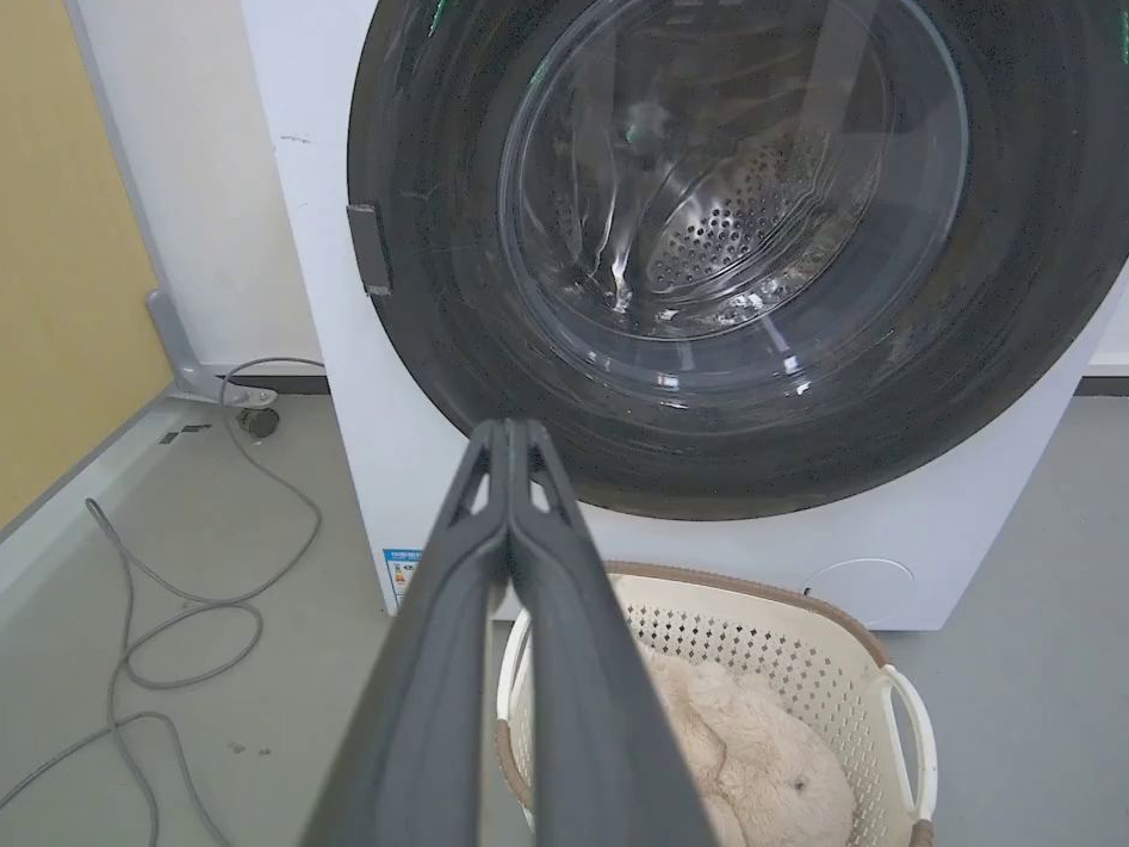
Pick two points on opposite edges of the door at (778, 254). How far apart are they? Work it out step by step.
True size ≈ 48.0 cm
Endpoints: (357, 254), (1128, 254)
Size in the image = 1128 − 357 = 771 px
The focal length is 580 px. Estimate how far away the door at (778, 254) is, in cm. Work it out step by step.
Distance = focal length × true size ÷ size in the image = 580 × 48.0 ÷ 771 = 36.1 cm
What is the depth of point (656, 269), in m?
0.469
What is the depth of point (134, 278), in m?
0.945
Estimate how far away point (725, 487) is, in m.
0.461
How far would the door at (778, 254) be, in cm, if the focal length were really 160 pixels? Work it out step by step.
Distance = focal length × true size ÷ size in the image = 160 × 48.0 ÷ 771 = 10.0 cm
